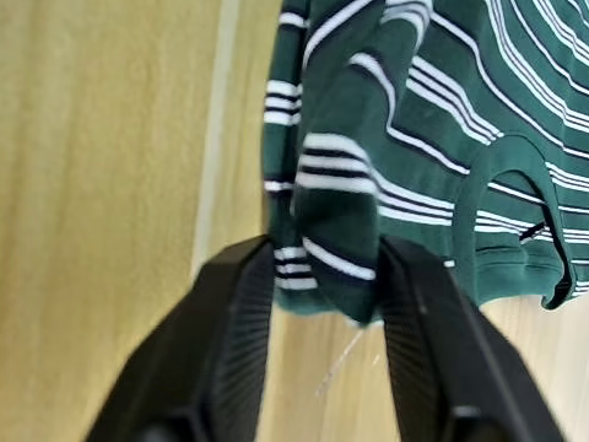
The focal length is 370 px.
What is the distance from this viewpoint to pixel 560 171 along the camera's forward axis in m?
0.225

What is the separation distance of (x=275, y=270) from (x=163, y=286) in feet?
0.118

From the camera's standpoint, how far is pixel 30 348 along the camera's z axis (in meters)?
0.094

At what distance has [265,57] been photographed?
0.367ft

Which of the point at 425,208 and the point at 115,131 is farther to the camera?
the point at 425,208

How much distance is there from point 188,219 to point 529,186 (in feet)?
0.613

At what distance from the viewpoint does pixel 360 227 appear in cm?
8.4

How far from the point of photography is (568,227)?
0.785ft

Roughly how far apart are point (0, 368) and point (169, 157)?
0.220ft

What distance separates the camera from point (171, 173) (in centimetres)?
10.2

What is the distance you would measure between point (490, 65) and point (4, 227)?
0.183 meters

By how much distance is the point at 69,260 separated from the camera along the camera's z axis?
9.3cm

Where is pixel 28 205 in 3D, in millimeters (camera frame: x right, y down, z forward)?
(-63, -4, 87)

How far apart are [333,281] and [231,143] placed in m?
0.053

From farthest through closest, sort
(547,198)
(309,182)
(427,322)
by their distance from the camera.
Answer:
(547,198)
(309,182)
(427,322)

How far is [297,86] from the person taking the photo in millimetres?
106

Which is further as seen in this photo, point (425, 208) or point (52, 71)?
point (425, 208)

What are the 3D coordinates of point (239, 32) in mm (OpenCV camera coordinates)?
(-16, -54, 106)

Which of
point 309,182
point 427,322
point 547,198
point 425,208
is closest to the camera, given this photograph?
point 427,322

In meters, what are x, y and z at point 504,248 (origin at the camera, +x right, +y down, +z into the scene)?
(0.113, 0.015, 0.202)

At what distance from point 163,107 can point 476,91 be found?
0.130 metres

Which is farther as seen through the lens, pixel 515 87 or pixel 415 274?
pixel 515 87

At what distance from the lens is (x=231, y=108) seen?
10.9 cm
